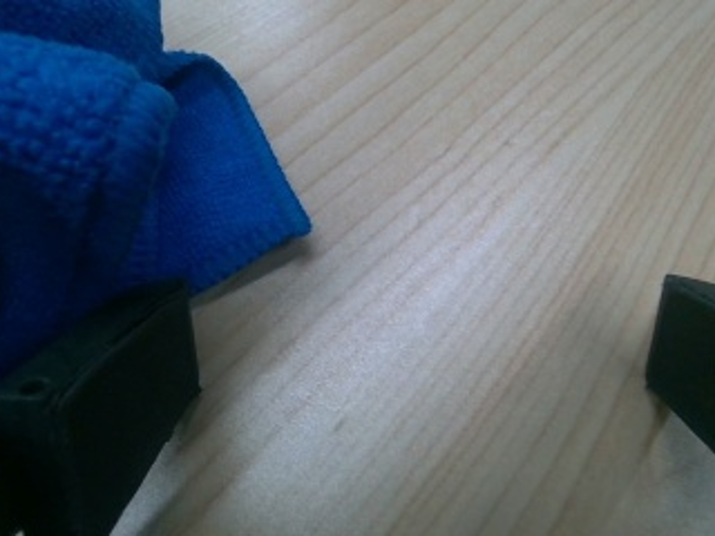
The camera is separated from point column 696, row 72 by 5.3 inches.
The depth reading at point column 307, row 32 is 5.6 inches.
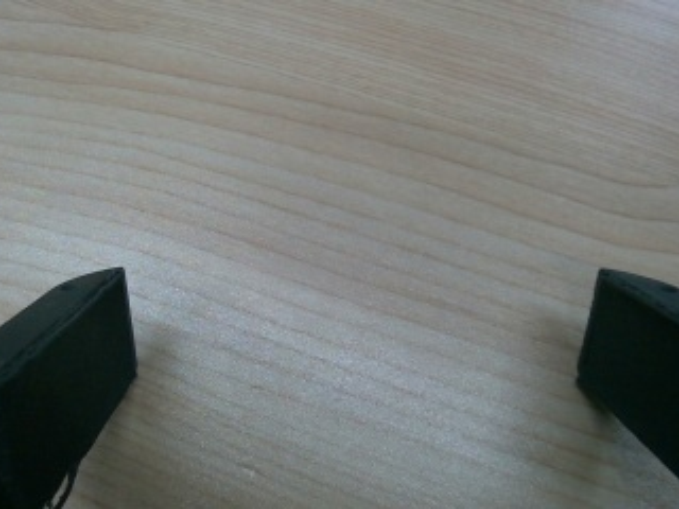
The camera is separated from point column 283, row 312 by 4.0 inches.
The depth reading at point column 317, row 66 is 5.3 inches.
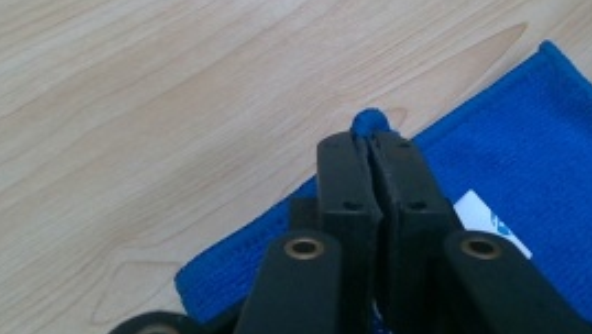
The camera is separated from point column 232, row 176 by 6.8 inches.
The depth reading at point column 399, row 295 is 3.2 inches.
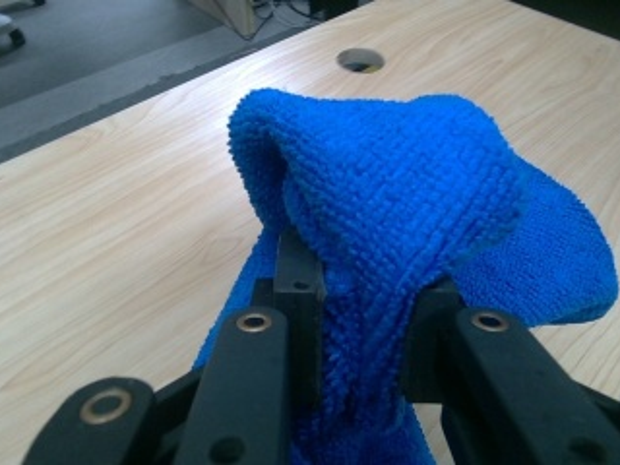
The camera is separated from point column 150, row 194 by 12.2 inches.
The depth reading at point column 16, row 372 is 8.9 inches.
